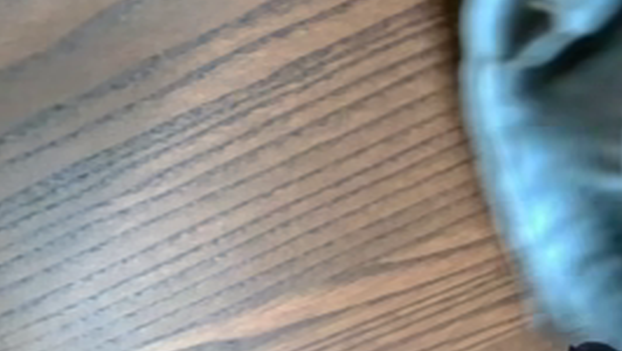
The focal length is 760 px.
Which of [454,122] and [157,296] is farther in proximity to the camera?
[454,122]

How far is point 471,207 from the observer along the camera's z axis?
0.28 meters

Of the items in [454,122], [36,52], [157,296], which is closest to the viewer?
[36,52]

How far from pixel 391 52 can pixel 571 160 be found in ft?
0.27

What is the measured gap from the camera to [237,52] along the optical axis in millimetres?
210

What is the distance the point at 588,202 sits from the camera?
28.6 centimetres

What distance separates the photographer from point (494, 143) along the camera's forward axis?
0.864ft

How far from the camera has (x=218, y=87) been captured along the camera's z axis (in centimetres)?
21.2

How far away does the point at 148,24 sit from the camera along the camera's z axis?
0.636 feet

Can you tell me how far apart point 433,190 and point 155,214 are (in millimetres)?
98

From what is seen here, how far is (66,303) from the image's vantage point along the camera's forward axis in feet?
0.71

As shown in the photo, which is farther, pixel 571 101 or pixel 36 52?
pixel 571 101

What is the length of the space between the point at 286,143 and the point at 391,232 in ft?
0.18

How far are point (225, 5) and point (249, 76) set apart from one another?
22 millimetres

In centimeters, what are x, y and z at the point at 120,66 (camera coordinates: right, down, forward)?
(-5.1, -2.9, 19.5)

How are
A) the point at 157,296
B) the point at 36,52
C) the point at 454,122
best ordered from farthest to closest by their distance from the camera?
the point at 454,122 > the point at 157,296 > the point at 36,52

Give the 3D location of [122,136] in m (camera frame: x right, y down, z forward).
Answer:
(-0.052, -0.011, 0.204)

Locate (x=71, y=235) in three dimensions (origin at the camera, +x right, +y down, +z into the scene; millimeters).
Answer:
(-68, 17, 209)

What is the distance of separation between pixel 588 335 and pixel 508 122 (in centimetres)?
10.4

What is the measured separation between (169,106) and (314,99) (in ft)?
0.15

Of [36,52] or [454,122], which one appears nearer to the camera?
[36,52]

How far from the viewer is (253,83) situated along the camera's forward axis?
21.6 cm

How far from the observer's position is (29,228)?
0.663 ft
